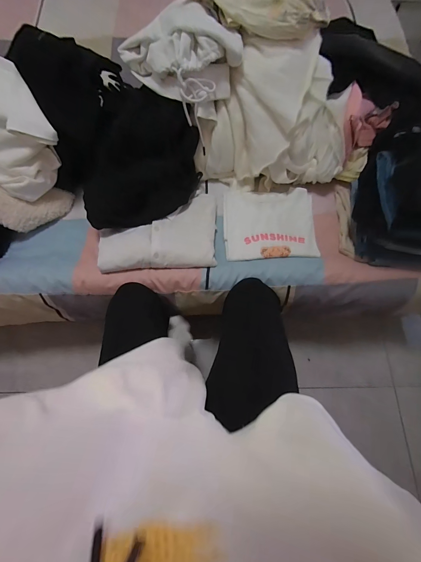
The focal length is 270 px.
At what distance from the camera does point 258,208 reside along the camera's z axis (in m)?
0.757

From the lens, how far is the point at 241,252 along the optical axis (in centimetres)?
70.7

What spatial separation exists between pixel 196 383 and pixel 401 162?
652mm

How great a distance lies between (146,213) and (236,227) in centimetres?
23.9

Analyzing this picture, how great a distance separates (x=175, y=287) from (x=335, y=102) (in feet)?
1.949

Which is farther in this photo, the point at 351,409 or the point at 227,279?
the point at 351,409

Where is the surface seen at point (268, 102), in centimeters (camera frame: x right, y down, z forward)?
(13.4, -41.5, 63.5)

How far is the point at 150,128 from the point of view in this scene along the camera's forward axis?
25.74 inches

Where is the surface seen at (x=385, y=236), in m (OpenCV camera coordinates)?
(0.398, -0.101, 0.624)

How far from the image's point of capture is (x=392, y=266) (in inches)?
26.98

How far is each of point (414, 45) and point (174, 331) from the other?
98.90 inches

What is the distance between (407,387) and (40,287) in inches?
48.37

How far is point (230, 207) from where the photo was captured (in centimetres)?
76.7

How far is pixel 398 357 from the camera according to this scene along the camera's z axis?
1.027m

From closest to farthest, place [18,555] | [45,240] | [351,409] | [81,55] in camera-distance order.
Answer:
1. [18,555]
2. [81,55]
3. [45,240]
4. [351,409]

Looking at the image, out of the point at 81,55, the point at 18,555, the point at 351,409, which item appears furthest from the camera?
the point at 351,409

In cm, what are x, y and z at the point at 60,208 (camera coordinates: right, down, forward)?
(-41.1, -19.9, 75.0)

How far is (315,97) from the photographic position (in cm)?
66.0

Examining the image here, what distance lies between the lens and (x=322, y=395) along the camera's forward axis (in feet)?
3.122

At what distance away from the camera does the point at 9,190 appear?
0.652 metres

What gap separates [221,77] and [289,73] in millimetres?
151

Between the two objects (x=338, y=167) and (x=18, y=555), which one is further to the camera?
(x=338, y=167)
